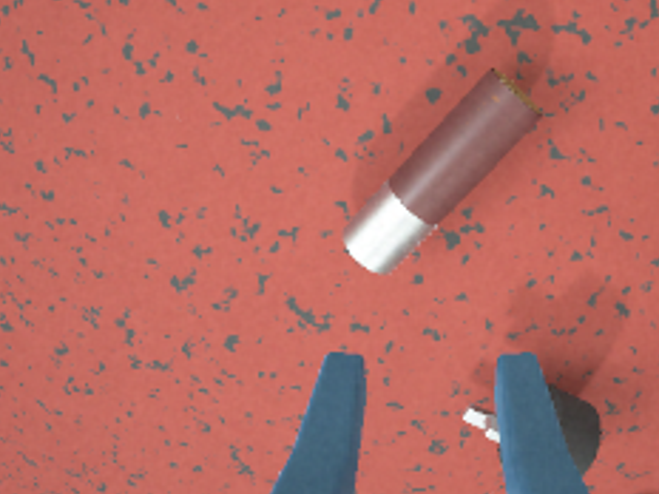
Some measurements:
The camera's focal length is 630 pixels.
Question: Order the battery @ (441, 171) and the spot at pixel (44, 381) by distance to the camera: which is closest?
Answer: the battery @ (441, 171)

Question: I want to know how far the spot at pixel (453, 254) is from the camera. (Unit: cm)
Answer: 21.2 cm

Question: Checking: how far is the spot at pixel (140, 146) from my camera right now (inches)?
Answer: 8.2 in

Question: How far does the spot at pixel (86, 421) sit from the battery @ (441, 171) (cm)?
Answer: 21.4 cm

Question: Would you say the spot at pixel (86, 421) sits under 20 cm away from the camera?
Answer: no

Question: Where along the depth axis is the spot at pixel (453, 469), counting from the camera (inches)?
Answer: 10.4 in

